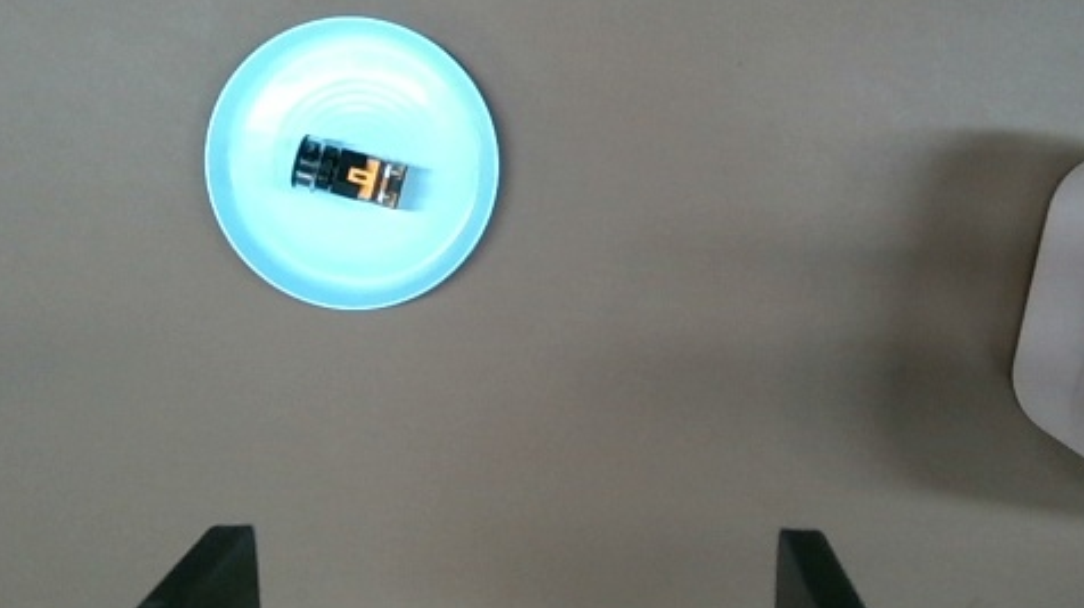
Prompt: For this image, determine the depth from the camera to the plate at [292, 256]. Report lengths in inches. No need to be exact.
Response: about 23 in

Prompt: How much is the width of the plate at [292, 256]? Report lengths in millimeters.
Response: about 187 mm

